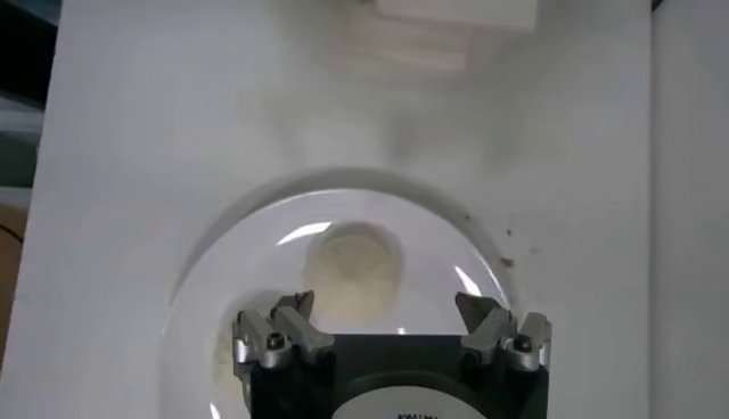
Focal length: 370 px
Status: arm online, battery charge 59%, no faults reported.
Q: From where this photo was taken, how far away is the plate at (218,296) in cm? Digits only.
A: 32.5
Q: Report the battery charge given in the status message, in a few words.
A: 59%
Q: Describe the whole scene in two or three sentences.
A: A dark gripper with grey metal fingers reaches in from the bottom of the view over a round white plate on a white tabletop. A pale, cream-coloured round item sits on the plate, with another partly visible near the left finger. A white object stands at the top of the view, and a few small brown specks lie on the table to the right of the plate.
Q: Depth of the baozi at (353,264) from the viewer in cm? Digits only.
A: 34.5
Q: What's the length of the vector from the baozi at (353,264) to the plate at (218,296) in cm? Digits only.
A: 12.2
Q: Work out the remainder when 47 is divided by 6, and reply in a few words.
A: The remainder is 5.
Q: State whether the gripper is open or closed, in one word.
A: Open
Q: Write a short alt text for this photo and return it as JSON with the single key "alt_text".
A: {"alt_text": "A robot gripper above a white plate holding pale, round items on a white table"}
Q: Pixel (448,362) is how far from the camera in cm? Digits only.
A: 14.9
